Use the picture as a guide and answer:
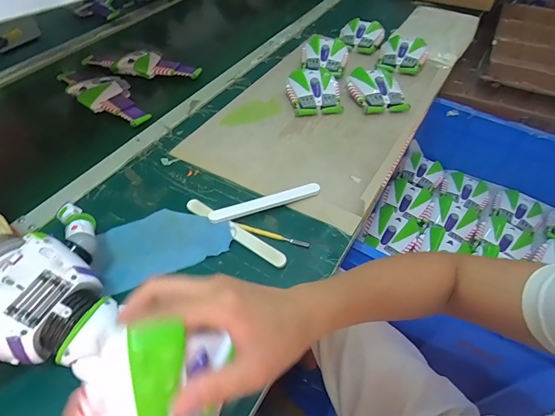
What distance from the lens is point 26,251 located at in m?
0.363

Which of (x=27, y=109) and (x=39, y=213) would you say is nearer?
(x=39, y=213)

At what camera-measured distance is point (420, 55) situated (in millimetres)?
764

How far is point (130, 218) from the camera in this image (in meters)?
0.521

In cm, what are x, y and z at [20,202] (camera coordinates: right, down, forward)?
(-88.3, -1.9, 119.5)

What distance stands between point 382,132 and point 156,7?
2.737ft

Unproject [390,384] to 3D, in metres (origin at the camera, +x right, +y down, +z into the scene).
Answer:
(0.157, 0.246, 0.484)

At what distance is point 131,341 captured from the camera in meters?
0.182

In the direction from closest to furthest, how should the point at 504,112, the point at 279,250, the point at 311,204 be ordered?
the point at 279,250, the point at 311,204, the point at 504,112

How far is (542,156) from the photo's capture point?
72.1 cm

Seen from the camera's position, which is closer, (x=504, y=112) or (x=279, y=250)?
(x=279, y=250)

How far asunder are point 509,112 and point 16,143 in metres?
1.448

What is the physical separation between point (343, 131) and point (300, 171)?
0.114m

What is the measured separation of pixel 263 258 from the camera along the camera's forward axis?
1.531 feet

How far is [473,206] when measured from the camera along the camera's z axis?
78.3 centimetres

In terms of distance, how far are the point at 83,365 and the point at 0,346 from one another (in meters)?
0.073

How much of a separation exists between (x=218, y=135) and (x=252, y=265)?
0.261 metres

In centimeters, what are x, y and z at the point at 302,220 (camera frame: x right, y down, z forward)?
(3.7, 1.8, 51.7)

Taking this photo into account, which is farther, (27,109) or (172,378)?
(27,109)

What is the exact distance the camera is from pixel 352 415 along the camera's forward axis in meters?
0.494

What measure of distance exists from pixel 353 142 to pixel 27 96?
1.008 m

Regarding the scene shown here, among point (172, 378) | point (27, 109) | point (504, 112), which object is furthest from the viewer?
point (27, 109)

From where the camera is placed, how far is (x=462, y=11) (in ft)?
3.380
